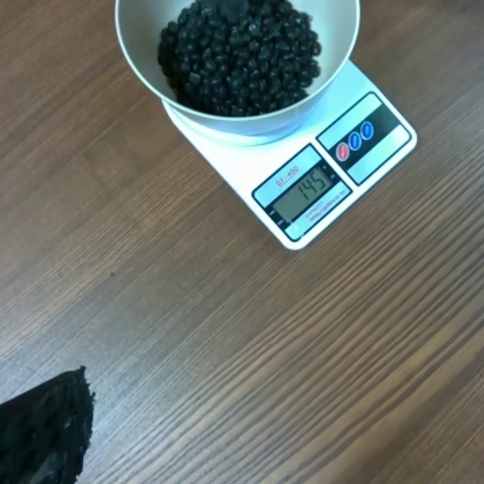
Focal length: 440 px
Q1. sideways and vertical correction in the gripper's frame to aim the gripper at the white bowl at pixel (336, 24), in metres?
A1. 0.025 metres to the right / 0.076 metres up

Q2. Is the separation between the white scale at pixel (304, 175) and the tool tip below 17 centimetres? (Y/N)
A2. N

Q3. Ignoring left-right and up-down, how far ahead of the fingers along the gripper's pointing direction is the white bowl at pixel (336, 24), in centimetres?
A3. 30.5 centimetres

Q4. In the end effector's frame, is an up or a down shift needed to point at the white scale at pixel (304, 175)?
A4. down

